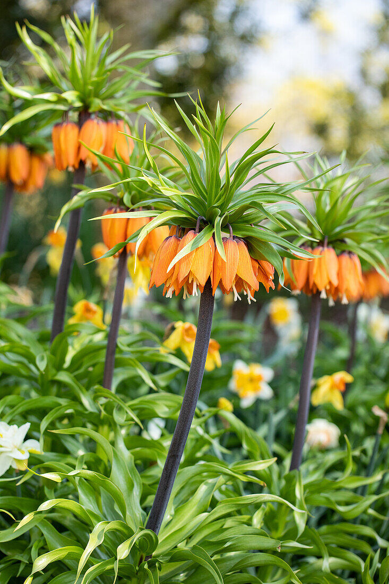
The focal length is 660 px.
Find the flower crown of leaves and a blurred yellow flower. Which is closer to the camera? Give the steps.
Flower crown of leaves: pixel (222, 187), depth: about 58.1 cm
Blurred yellow flower: pixel (188, 344), depth: about 86.8 cm
Compare the depths: 58.1 < 86.8
Closer to the camera: flower crown of leaves
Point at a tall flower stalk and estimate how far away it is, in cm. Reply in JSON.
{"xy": [209, 239], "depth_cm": 56.6}
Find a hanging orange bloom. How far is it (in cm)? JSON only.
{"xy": [193, 266], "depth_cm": 55.6}
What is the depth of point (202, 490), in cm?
69.0
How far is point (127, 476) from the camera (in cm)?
67.8
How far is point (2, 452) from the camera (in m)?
0.66
